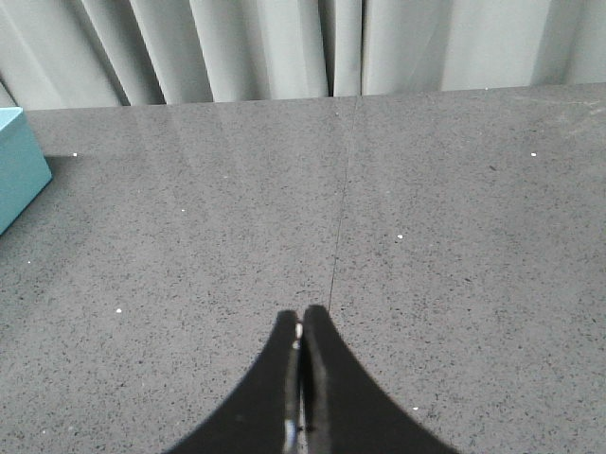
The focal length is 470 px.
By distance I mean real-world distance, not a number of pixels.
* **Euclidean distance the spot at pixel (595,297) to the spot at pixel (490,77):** 15 inches
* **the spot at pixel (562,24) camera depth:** 24 inches
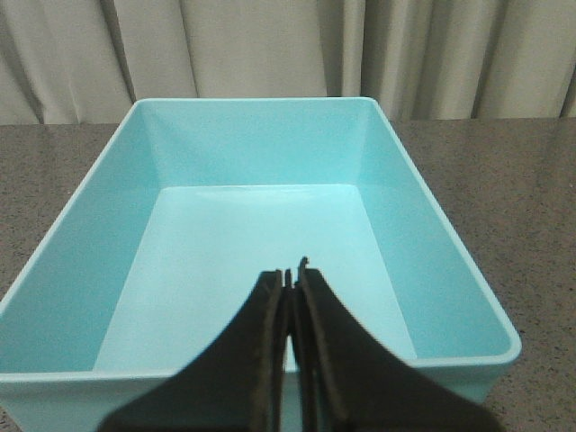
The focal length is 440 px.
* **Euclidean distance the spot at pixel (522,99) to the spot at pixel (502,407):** 21 inches
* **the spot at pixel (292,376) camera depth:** 8 inches
